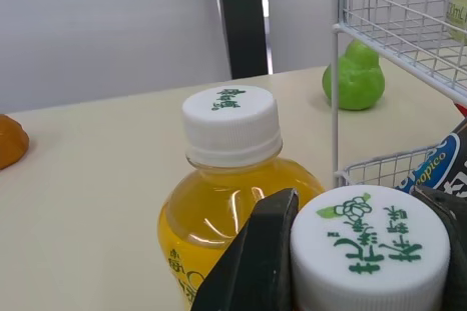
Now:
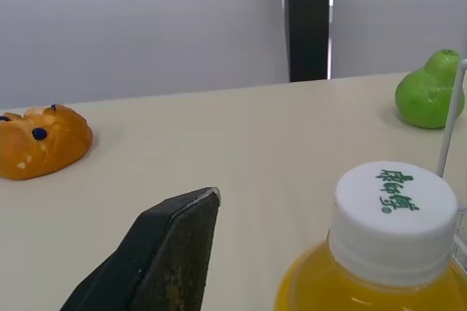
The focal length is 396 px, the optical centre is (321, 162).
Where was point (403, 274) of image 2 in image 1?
[233, 156]
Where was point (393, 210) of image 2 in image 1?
[220, 108]
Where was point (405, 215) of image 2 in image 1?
[228, 110]
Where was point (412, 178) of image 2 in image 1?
[244, 92]
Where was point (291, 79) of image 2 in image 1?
[232, 78]
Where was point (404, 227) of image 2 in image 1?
[225, 117]
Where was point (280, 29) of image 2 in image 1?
[217, 33]
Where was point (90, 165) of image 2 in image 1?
[28, 167]
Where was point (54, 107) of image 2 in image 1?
out of view
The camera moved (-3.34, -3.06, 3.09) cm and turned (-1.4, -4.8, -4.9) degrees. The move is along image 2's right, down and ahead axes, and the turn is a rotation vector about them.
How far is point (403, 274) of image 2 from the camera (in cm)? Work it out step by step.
Match in image 1: (233, 156)
Lens distortion: small
Without the rotation = (233, 156) rotated by (1.4, 4.8, 4.9) degrees = (268, 140)
Parallax in x = 268 - 403 = -135 px
Pixels from centre = 268 - 321 = -53 px
Depth = (focal length · move right - pixels from centre · move ahead) / parallax = (396 · (-3.34) - (-53) · 3.09) / (-135) = (-1322.64 - (-163.77)) / (-135) = -1158.87 / (-135) = 8.6 cm
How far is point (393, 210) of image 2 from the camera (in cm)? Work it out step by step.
Match in image 1: (220, 108)
Lens distortion: small
Without the rotation = (220, 108) rotated by (1.4, 4.8, 4.9) degrees = (260, 92)
Parallax in x = 260 - 393 = -133 px
Pixels from centre = 260 - 321 = -61 px
Depth = (focal length · move right - pixels from centre · move ahead) / parallax = (396 · (-3.34) - (-61) · 3.09) / (-133) = (-1322.64 - (-188.49)) / (-133) = -1134.15 / (-133) = 8.5 cm
